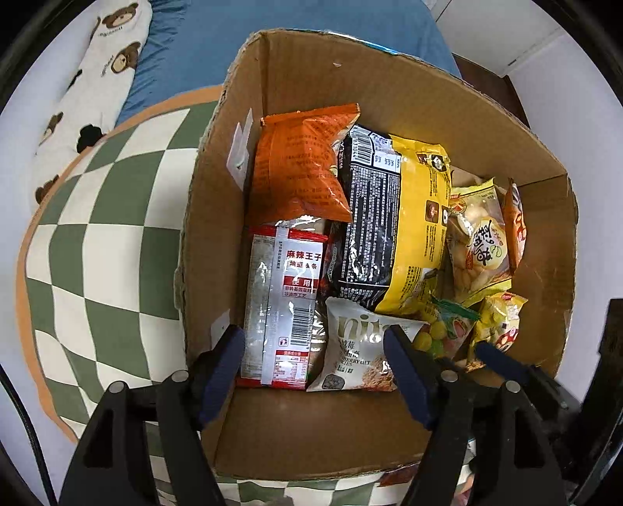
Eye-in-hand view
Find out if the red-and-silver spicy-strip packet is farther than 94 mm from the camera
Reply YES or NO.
YES
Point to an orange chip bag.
(304, 171)
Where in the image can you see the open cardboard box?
(389, 90)
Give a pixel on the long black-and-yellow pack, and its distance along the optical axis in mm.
(393, 226), 169 mm
